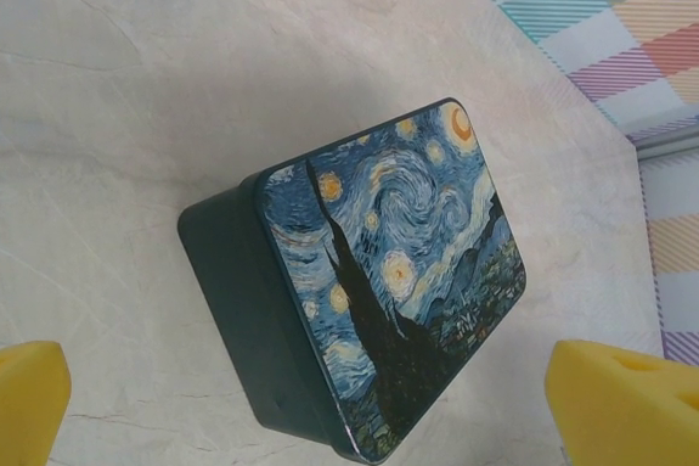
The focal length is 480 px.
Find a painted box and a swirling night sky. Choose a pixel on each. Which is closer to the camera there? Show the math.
Painted box: at (360, 267), depth ~ 20.8 cm
Swirling night sky: at (405, 187), depth ~ 23.9 cm
Compare the depths: 20.8 < 23.9
Answer: painted box
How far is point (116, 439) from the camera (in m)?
0.201
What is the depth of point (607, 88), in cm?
67.9
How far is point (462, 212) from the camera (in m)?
0.267
